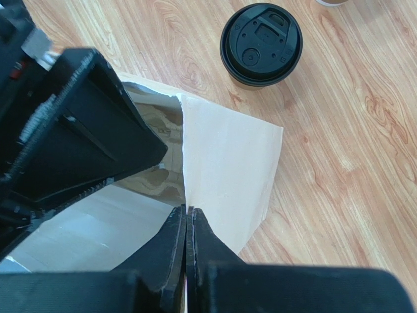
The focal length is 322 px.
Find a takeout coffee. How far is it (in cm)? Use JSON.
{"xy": [261, 45], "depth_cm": 34.1}
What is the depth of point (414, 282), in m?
0.436
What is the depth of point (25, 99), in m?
0.115
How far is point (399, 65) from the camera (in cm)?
42.6
